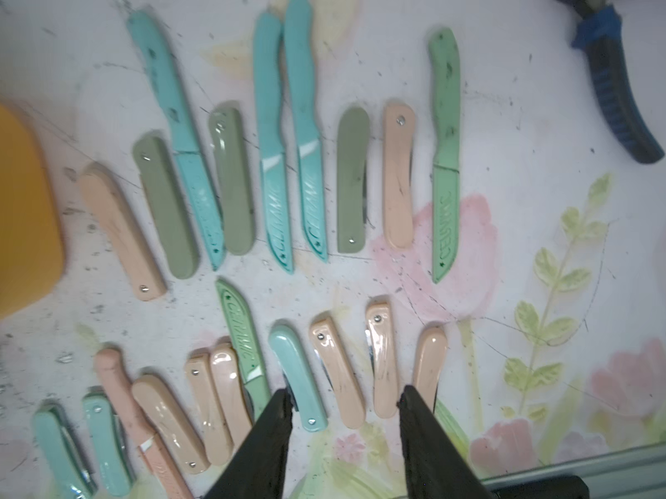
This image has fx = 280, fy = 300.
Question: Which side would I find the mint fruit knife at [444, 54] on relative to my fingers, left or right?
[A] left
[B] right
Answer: B

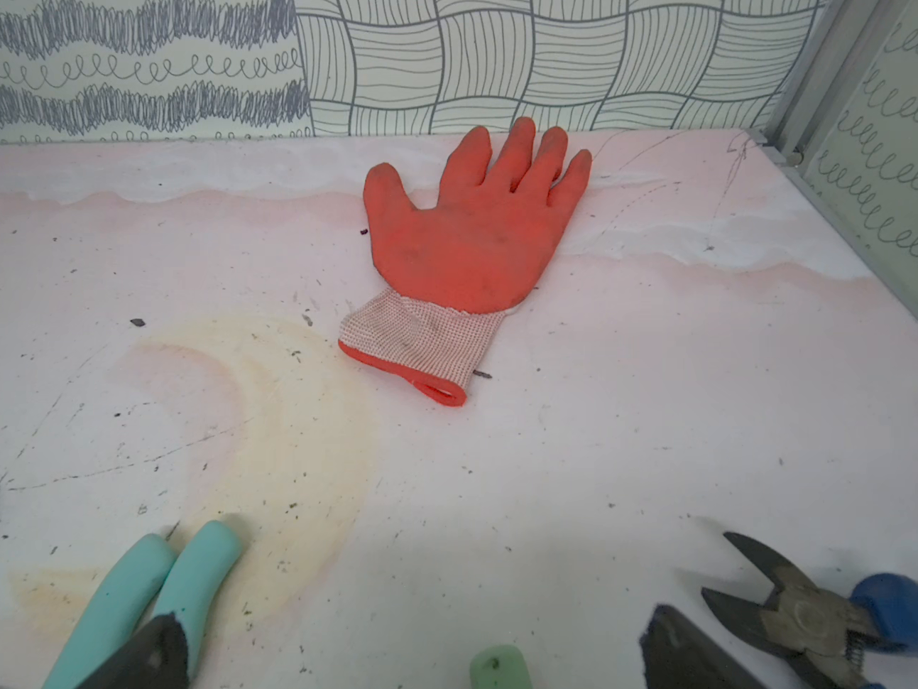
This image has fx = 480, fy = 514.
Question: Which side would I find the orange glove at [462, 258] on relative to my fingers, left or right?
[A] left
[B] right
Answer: B

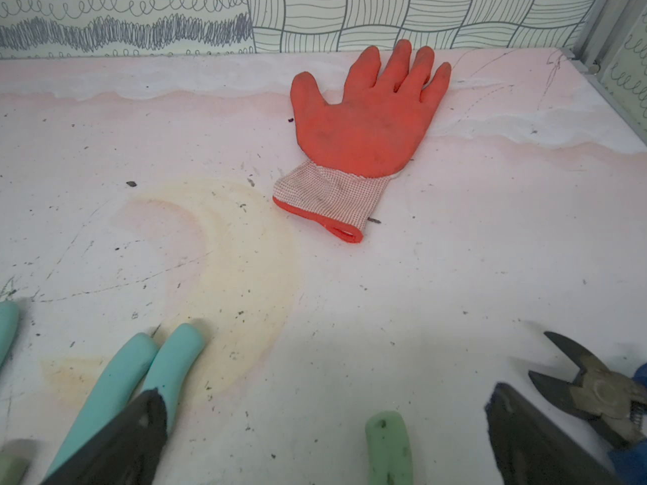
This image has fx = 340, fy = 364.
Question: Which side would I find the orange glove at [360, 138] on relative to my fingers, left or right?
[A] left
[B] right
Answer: B

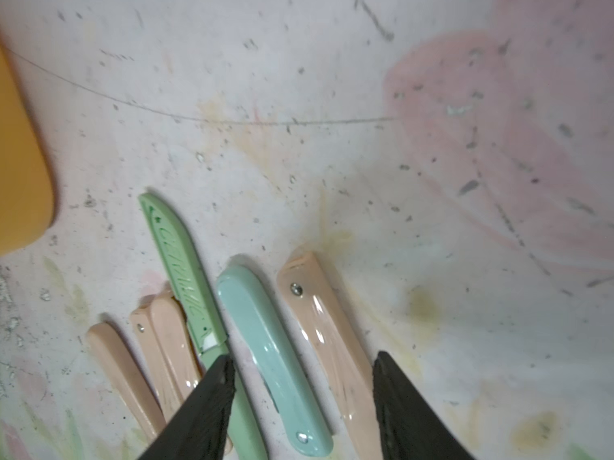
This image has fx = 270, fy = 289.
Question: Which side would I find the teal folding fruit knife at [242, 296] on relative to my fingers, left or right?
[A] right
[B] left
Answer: B

